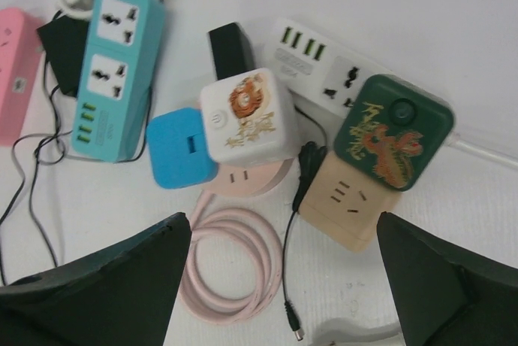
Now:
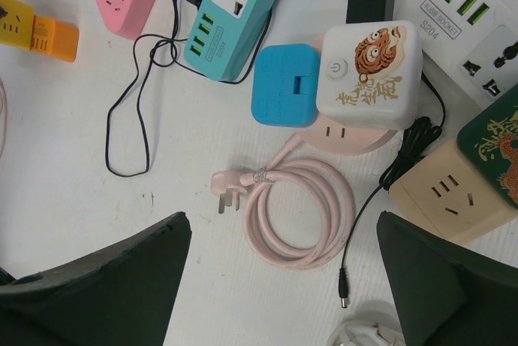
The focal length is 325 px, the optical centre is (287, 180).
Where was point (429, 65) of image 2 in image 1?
[299, 99]
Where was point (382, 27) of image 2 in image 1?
[245, 77]
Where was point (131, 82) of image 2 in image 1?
[17, 189]
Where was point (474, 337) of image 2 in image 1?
on the gripper
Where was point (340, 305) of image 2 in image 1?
[296, 339]
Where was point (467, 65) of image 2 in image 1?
[326, 91]
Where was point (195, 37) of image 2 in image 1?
[80, 127]
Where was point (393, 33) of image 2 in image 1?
[256, 79]
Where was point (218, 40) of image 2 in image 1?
[105, 123]
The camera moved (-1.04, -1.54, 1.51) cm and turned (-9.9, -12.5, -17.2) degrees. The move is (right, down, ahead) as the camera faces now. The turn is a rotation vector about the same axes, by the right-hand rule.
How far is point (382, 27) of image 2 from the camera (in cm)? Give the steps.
In image 1: (245, 77)
Lens distortion: small
With the camera's turn undone = (245, 77) rotated by (9.9, 12.5, 17.2) degrees = (359, 13)
Shift in x = 359 - 382 = -23 px
Pixels from centre = 359 - 287 = 72 px
Depth = (focal length · move right - pixels from centre · move ahead) / shift = (325 · (-1.04) - 72 · 1.51) / (-23) = (-338 - 108.72) / (-23) = -446.72 / (-23) = 19.4 cm
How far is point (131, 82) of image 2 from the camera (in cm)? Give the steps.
In image 1: (17, 189)
Lens distortion: small
With the camera's turn undone = (17, 189) rotated by (9.9, 12.5, 17.2) degrees = (129, 74)
Shift in y = 74 - 82 = -8 px, too small to triangulate
Estimated depth ≈ 40.4 cm
